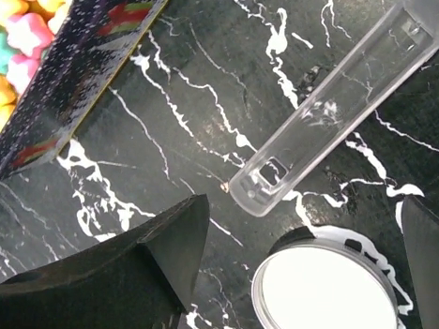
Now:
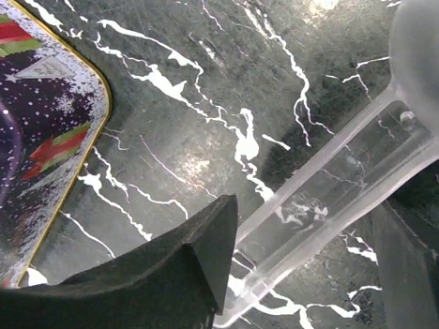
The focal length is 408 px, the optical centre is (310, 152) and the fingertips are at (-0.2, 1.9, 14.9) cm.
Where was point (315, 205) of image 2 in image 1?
[327, 100]
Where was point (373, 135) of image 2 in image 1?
[383, 42]
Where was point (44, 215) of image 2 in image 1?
[97, 84]
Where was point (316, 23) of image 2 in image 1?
out of view
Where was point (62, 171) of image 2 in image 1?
[121, 44]
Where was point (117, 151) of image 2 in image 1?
[168, 36]
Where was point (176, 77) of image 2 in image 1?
out of view
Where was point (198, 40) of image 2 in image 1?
out of view
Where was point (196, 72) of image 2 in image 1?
out of view
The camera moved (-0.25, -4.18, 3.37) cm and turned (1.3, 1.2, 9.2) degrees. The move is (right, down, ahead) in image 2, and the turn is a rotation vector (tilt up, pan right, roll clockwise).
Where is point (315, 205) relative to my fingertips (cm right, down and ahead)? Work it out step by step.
Match in image 1: (327, 100)
Lens distortion: small
Without the rotation = (327, 100) rotated by (-1.3, -1.2, -9.2) degrees = (311, 108)
Parallax in y = 108 − 205 = -97 px
Pixels from centre = 108 − 152 = -44 px
Depth = (focal length × move down − pixels from centre × move ahead) ÷ parallax = (408 × (-4.18) − (-44) × 3.37) ÷ (-97) = (-1705.44 − (-148.28)) ÷ (-97) = -1557.16 ÷ (-97) = 16.1 cm
Right of the camera = (x − centre x) × depth ÷ focal length = (315 − 310) × 16.1 ÷ 408 = 0.2 cm
Down from the camera = (y − centre y) × depth ÷ focal length = (205 − 152) × 16.1 ÷ 408 = 2.1 cm
From the fingertips = (right, down, depth) − fingertips = (0.2, 2.1, 16.1) − (-0.2, 1.9, 14.9) = (0.4, 0.2, 1.2) cm
Would closing now pinch that exact spot? maybe
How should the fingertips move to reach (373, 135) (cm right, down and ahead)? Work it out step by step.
Match in image 1: (383, 42)
Lens distortion: small
Without the rotation = (383, 42) rotated by (-1.3, -1.2, -9.2) degrees = (356, 43)
Parallax in y = 43 − 135 = -92 px
Pixels from centre = 43 − 152 = -109 px
Depth = (focal length × move down − pixels from centre × move ahead) ÷ parallax = (408 × (-4.18) − (-109) × 3.37) ÷ (-92) = (-1705.44 − (-367.33)) ÷ (-92) = -1338.11 ÷ (-92) = 14.5 cm
Right of the camera = (x − centre x) × depth ÷ focal length = (373 − 310) × 14.5 ÷ 408 = 2.2 cm
Down from the camera = (y − centre y) × depth ÷ focal length = (135 − 152) × 14.5 ÷ 408 = -0.6 cm
From the fingertips = (right, down, depth) − fingertips = (2.2, -0.6, 14.5) − (-0.2, 1.9, 14.9) = (2.4, -2.5, -0.4) cm
Would closing now pinch that exact spot? no
